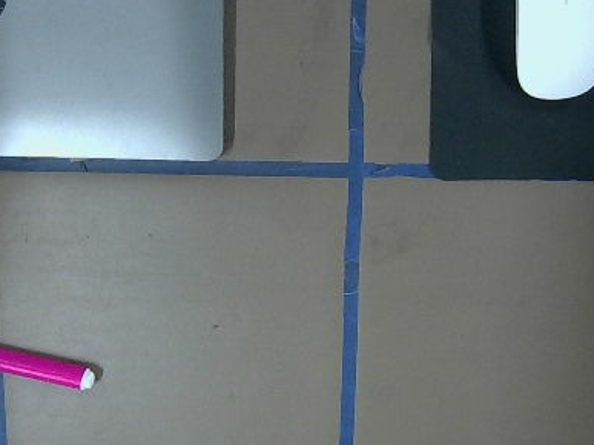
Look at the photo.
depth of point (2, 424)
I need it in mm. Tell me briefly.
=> Its depth is about 510 mm.
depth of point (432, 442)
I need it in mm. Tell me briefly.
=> Its depth is about 505 mm.
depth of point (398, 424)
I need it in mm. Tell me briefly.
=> Its depth is about 504 mm.
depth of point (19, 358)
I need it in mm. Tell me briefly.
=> Its depth is about 497 mm.
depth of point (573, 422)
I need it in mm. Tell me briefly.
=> Its depth is about 501 mm.
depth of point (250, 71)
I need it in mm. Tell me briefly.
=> Its depth is about 477 mm.
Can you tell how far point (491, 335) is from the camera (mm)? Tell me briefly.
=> It's about 495 mm away.
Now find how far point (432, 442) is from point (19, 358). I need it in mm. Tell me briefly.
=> That's roughly 296 mm.
